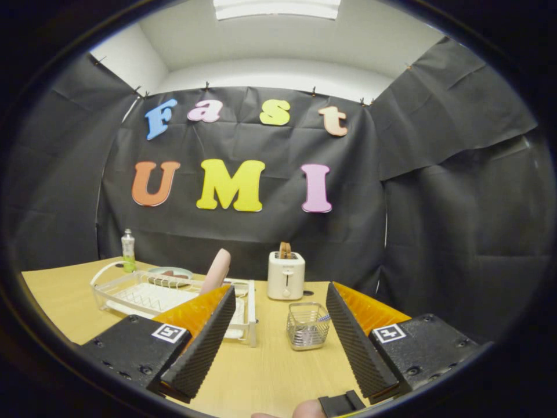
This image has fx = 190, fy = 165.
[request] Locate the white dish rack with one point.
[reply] <139, 293>
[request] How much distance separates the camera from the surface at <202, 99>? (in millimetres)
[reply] 970 mm
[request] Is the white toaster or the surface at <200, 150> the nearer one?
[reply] the white toaster
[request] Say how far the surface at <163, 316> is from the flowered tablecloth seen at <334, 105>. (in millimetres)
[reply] I'd need a view that shows the flowered tablecloth, and this one doesn't.
